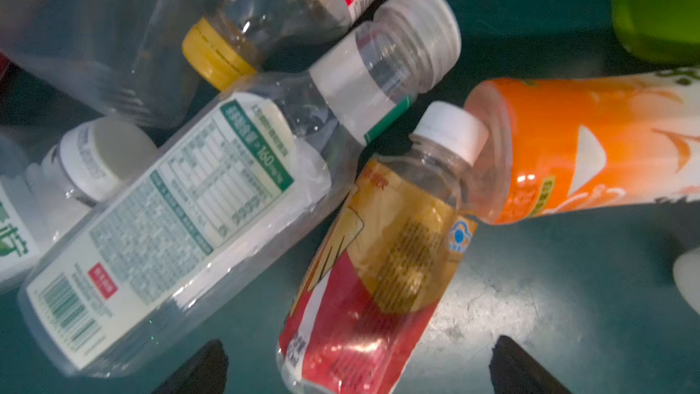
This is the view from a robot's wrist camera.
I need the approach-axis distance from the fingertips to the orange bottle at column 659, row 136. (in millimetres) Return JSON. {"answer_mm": 35}
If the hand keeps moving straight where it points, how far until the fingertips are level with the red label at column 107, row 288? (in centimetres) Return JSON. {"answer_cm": 2.0}
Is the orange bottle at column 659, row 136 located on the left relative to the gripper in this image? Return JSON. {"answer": false}
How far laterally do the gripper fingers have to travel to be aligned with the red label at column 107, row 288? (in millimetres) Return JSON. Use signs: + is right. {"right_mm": -94}
